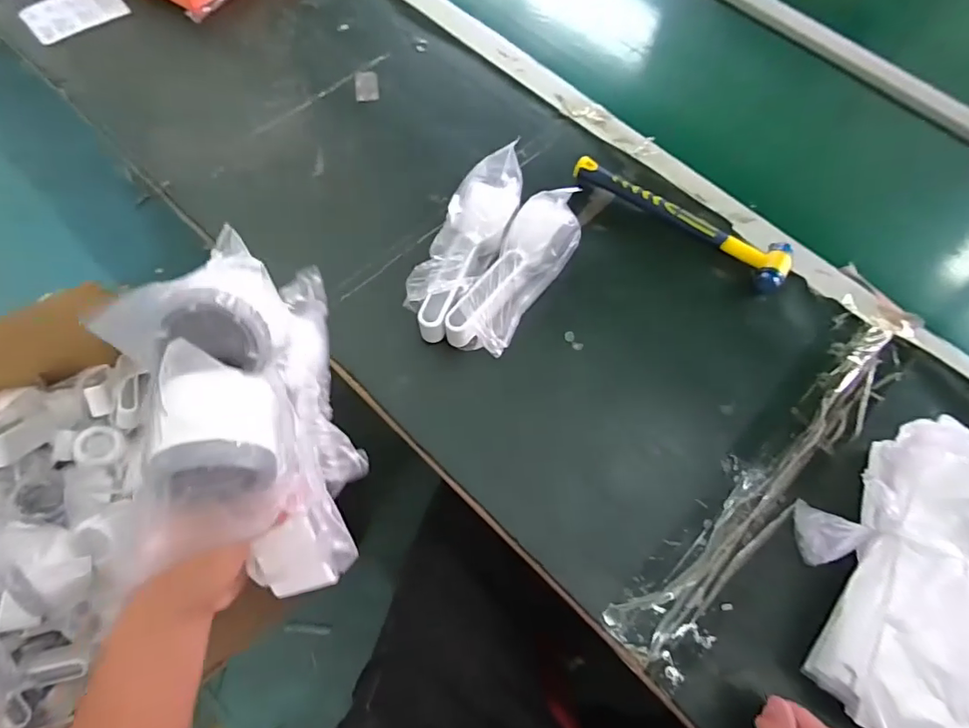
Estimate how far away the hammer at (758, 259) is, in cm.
57.0
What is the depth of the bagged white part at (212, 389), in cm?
30.6
